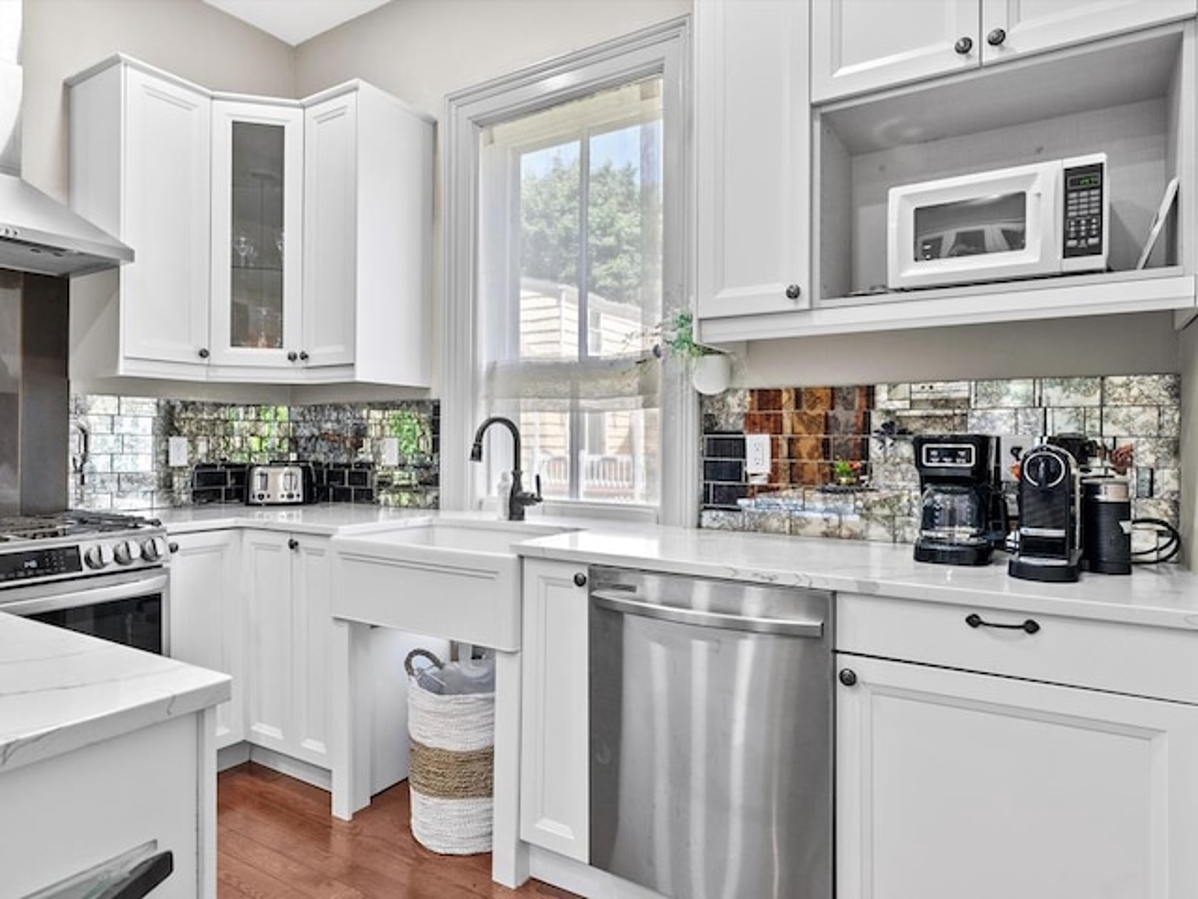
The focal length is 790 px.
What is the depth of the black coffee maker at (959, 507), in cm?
183.2
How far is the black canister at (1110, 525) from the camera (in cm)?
169.7
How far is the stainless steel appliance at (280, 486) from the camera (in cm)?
343.0
